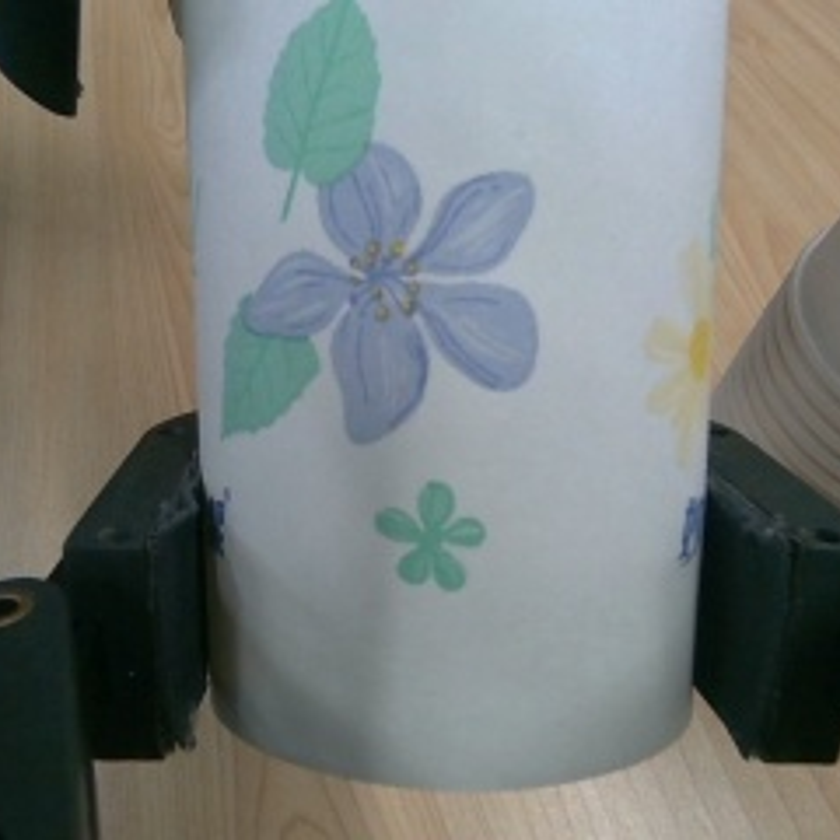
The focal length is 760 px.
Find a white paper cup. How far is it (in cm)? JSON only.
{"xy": [456, 148], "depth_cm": 6.3}
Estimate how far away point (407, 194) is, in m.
0.07
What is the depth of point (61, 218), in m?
0.33
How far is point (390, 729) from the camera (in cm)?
7.3
